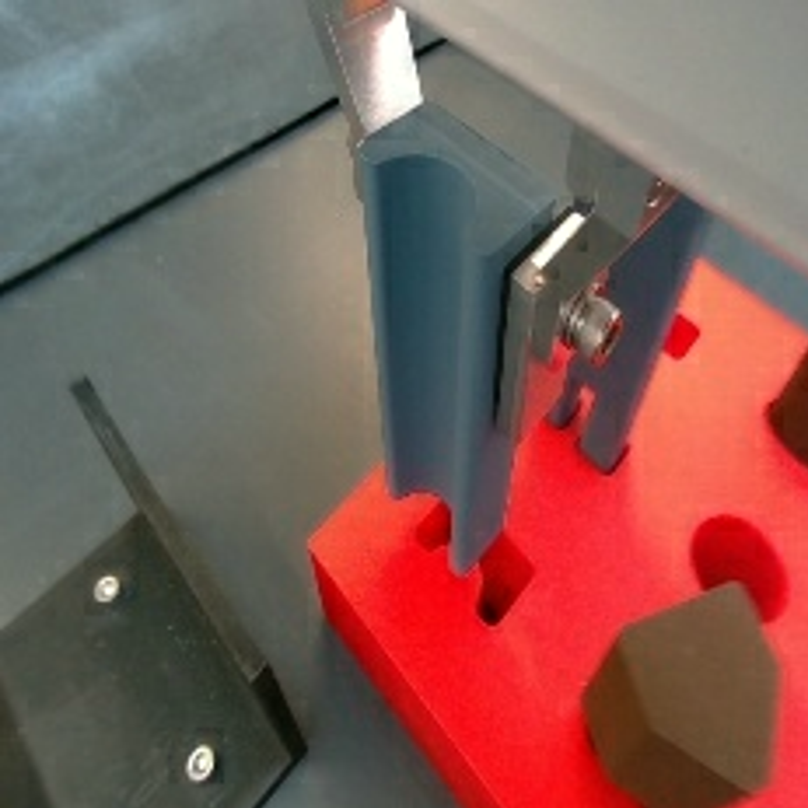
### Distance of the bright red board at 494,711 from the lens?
18.1 cm

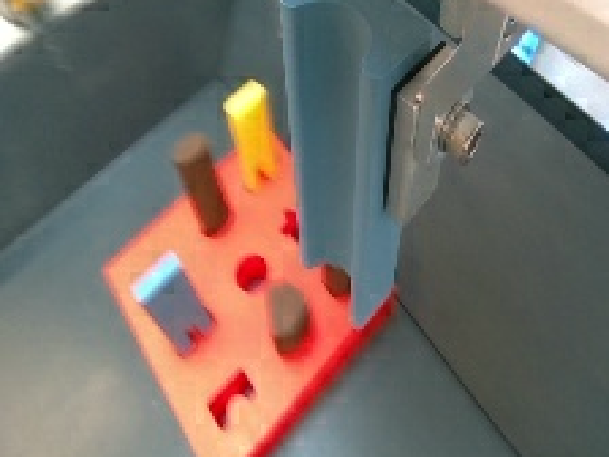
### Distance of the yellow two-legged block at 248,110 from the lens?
42.8 cm

